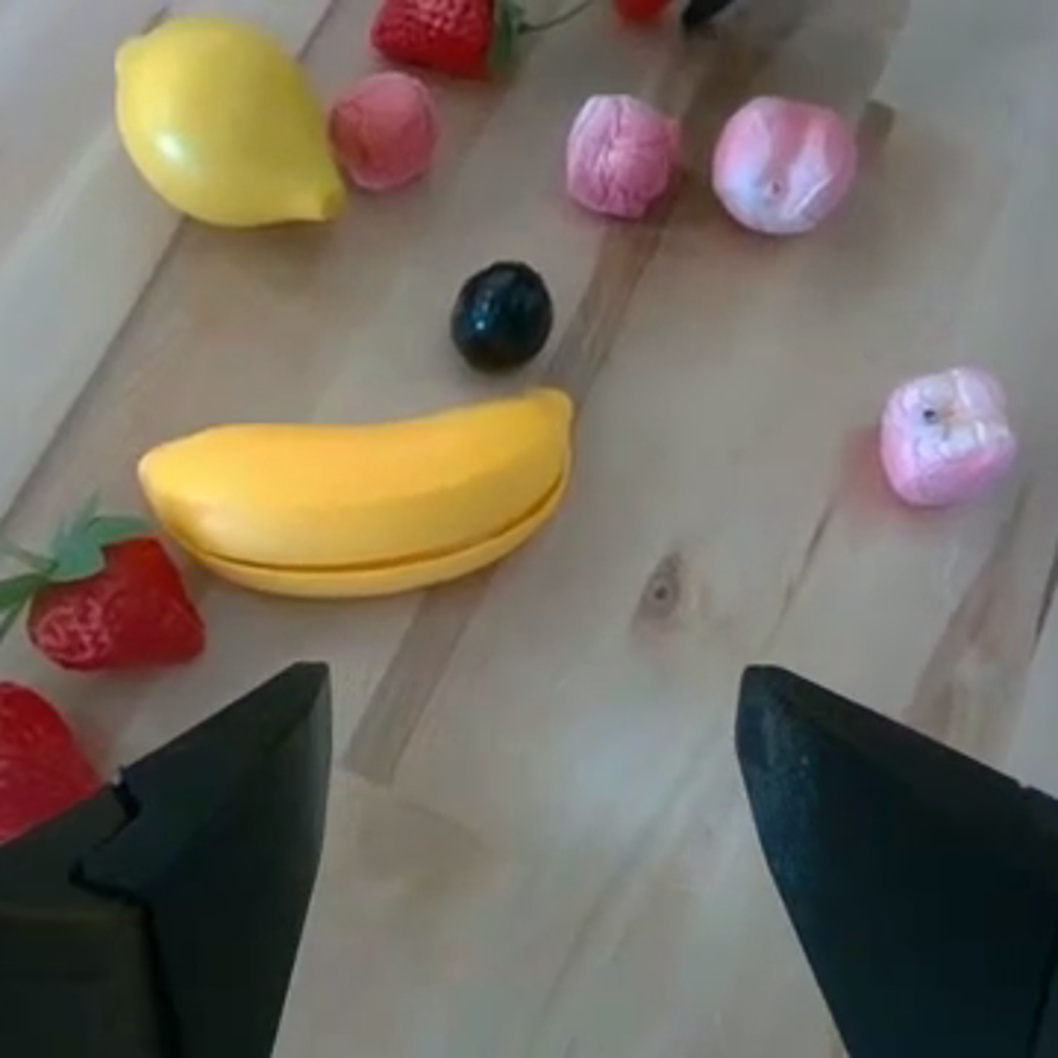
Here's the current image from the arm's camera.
The banana located at column 330, row 512 is roughly 35 mm across.
The dark berry located at column 506, row 307 is approximately 22 mm in width.
The distance between the lens and the banana located at column 330, row 512 is 189 mm.
Physically, the banana located at column 330, row 512 is about 85 mm in length.
